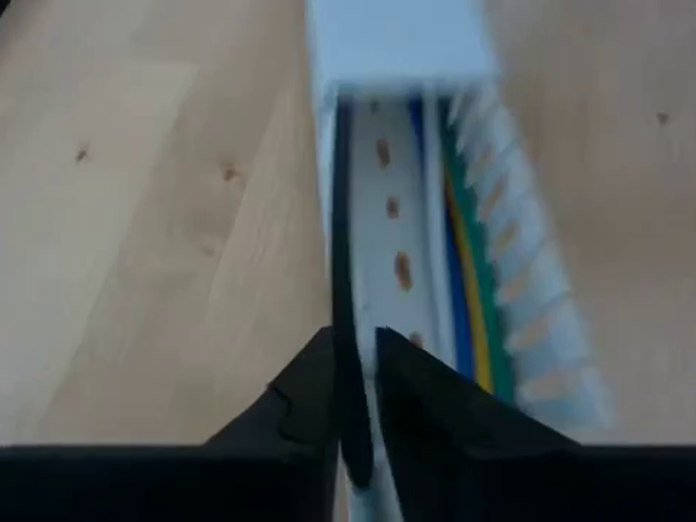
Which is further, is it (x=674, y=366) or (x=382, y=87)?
(x=674, y=366)

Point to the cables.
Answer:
[469, 276]

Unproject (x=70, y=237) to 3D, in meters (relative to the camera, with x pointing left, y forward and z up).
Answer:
(0.113, 0.184, 0.010)

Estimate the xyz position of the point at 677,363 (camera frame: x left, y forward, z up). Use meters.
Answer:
(-0.104, 0.153, -0.032)

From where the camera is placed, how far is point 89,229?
0.185m

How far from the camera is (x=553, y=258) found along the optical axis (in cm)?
16.5

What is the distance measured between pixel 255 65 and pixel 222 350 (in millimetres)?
132

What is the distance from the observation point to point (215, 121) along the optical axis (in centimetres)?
20.3

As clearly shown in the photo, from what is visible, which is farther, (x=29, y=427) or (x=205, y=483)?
(x=29, y=427)

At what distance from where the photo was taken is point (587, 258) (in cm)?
16.9

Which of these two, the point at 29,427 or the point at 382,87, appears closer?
the point at 382,87

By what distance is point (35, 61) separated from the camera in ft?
0.743

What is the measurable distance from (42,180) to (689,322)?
9.98 inches

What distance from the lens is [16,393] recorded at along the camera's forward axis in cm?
16.0

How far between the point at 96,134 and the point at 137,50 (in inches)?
2.02

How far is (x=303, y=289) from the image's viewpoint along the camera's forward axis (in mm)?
170

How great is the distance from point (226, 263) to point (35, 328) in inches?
3.02

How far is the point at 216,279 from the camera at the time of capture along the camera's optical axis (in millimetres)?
173

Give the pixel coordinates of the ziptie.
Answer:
[342, 248]
